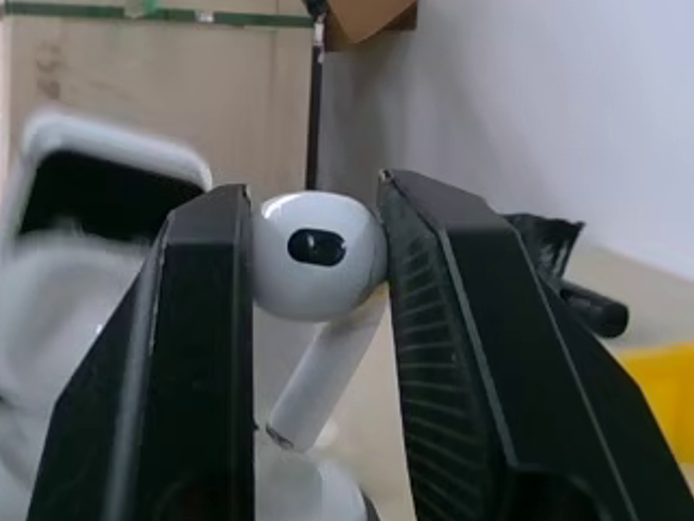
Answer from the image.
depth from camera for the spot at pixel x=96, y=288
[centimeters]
16.2 cm
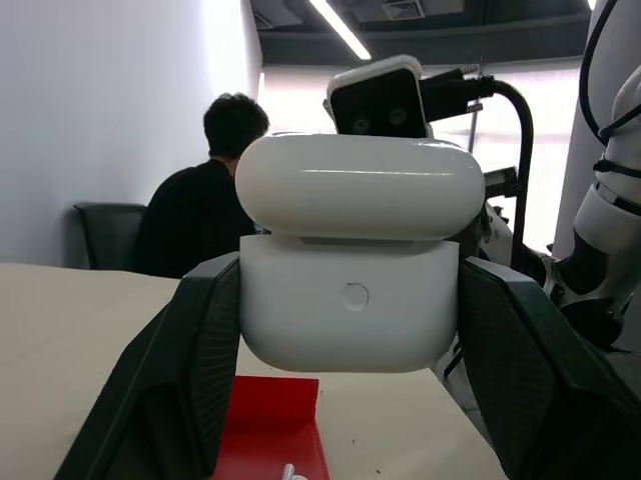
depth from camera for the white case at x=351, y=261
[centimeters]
8.8 cm
